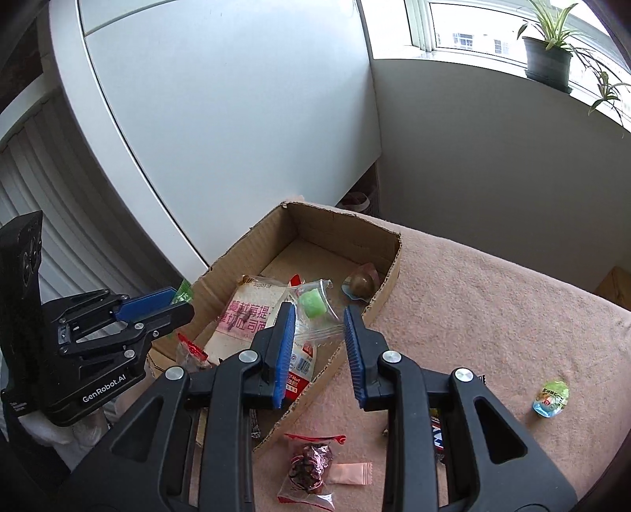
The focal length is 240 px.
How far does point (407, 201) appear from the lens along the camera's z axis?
2.603ft

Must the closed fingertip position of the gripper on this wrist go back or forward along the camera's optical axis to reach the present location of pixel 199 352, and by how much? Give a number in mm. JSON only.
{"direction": "forward", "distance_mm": 49}

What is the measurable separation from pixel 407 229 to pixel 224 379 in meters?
0.298

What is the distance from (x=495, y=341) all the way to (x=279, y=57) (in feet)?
1.622

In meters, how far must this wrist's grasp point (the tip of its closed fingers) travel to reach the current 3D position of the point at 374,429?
0.134

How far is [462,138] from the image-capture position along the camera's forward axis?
1.713 feet

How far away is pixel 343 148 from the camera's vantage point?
21.44 inches

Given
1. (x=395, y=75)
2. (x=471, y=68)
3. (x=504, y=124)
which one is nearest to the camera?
(x=471, y=68)

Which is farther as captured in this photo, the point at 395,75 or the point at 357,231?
the point at 395,75

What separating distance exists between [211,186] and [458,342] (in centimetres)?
35.4

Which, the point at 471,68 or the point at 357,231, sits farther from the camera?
the point at 471,68

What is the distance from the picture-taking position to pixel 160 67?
17.8cm

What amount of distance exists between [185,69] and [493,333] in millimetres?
463

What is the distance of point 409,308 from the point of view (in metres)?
0.235

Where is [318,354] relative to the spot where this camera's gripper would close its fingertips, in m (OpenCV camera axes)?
(0.001, 0.067, 0.091)

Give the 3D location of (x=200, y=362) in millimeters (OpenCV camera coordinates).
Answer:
(-99, 98, 175)

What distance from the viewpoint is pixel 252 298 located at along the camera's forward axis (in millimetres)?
234

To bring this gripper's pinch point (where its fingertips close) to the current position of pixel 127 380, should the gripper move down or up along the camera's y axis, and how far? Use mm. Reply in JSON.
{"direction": "down", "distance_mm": 33}

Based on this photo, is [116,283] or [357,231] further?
[116,283]

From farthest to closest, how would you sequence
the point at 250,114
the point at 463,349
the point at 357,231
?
the point at 250,114, the point at 357,231, the point at 463,349

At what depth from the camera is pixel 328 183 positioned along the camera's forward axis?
0.540 meters

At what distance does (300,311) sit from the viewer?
0.376 feet

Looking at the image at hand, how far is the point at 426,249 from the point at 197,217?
0.305m

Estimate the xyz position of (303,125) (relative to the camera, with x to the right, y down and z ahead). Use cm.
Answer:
(-2.5, -23.2, 41.5)

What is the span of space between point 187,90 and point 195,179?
0.400 feet

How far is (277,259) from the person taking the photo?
32.0 cm

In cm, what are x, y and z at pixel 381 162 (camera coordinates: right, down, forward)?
(21.4, -28.4, 75.2)
